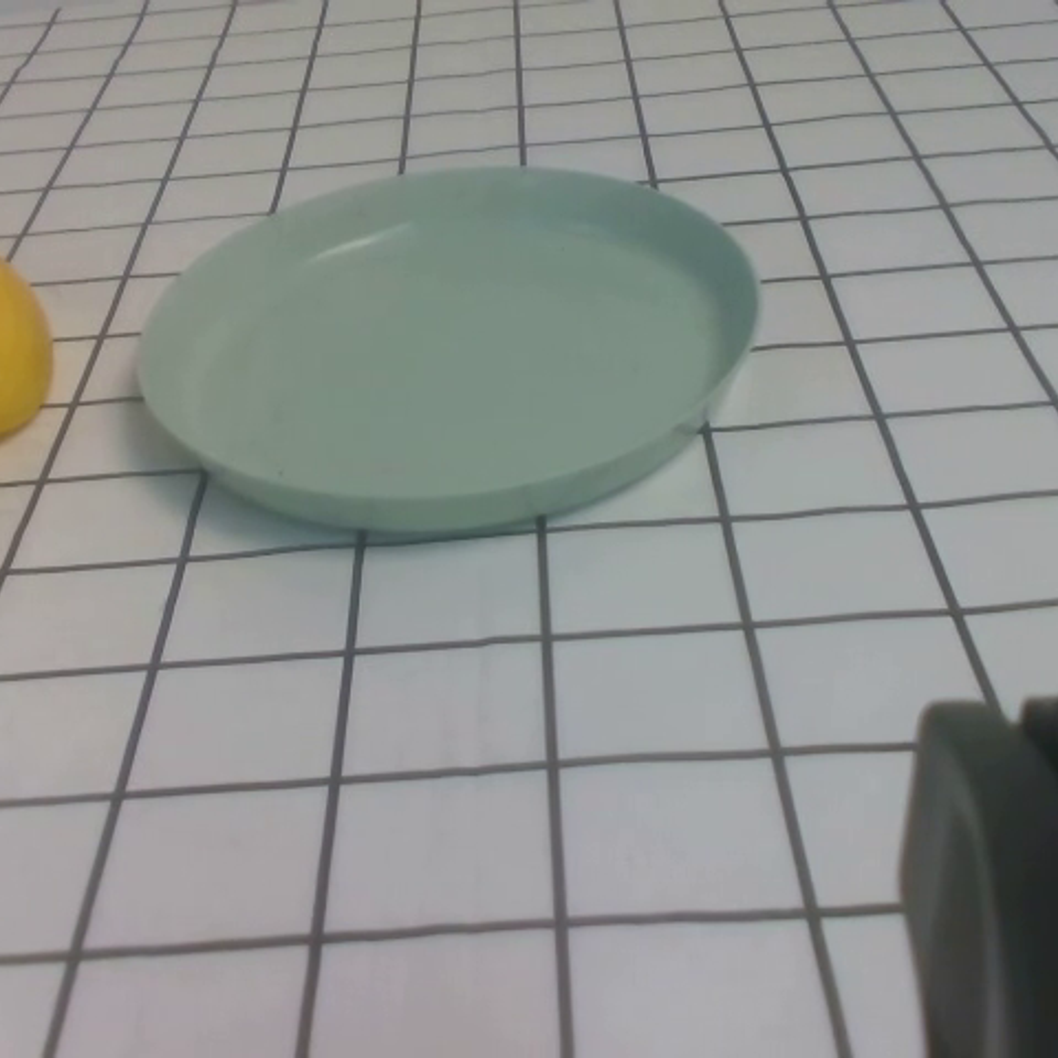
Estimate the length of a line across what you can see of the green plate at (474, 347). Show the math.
Real size ≈ 18.2 cm
Edges: (139, 366), (751, 336)
Apparent size = sqrt((751 - 139)^2 + (366 - 336)^2) = 613 px
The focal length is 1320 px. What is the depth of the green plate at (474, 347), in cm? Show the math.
Depth = focal length * real size / apparent size = 1320 * 18.2 / 613 = 39.2 cm
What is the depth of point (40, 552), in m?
0.356
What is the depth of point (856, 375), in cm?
39.8
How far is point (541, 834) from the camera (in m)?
0.273
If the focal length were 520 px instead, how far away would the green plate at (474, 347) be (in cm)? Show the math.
Depth = focal length * real size / apparent size = 520 * 18.2 / 613 = 15.4 cm
